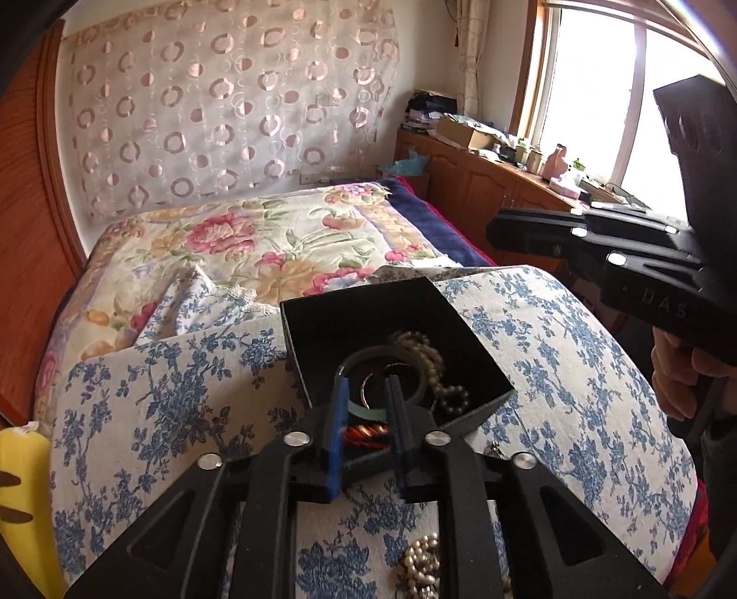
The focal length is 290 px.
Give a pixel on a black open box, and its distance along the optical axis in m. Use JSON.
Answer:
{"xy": [368, 318], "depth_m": 0.239}

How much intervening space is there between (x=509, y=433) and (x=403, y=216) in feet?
3.45

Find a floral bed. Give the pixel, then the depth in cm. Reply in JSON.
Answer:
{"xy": [275, 239], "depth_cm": 91.8}

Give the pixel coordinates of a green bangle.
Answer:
(367, 412)

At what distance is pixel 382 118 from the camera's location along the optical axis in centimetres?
180.3

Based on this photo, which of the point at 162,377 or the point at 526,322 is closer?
the point at 162,377

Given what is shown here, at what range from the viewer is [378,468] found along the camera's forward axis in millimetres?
153

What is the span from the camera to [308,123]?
1633mm

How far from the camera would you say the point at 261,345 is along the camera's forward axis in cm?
24.0

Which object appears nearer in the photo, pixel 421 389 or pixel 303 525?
pixel 303 525

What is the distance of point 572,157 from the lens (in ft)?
3.69

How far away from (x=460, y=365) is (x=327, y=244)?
766 millimetres

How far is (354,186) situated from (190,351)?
49.69 inches

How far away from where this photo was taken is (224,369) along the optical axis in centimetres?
21.6

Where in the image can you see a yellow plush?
(24, 487)

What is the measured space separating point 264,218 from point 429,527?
42.88 inches

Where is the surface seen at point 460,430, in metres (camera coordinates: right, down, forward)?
(0.060, 0.085, 0.166)

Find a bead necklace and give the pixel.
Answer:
(437, 369)

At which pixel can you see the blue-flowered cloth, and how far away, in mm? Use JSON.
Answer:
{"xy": [576, 369], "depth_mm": 253}

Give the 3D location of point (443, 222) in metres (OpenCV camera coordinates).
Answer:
(0.307, -0.317, 1.119)

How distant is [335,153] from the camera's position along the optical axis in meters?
1.84

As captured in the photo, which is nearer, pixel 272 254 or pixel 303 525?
pixel 303 525

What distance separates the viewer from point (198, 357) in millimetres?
219
